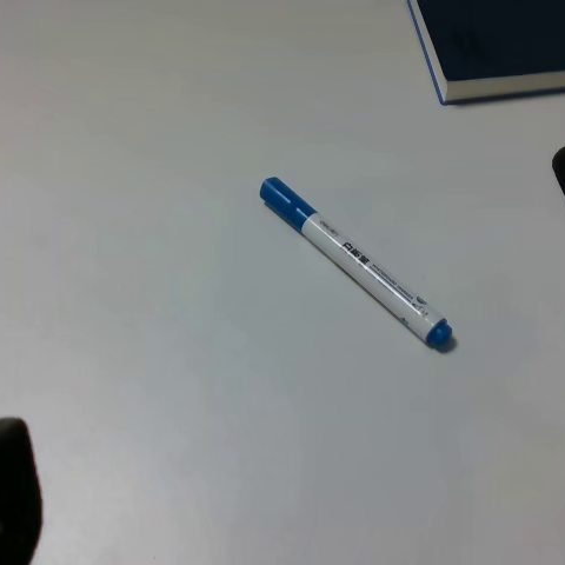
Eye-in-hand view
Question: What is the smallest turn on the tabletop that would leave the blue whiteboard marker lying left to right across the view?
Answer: 48°

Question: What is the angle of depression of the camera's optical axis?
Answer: 58°

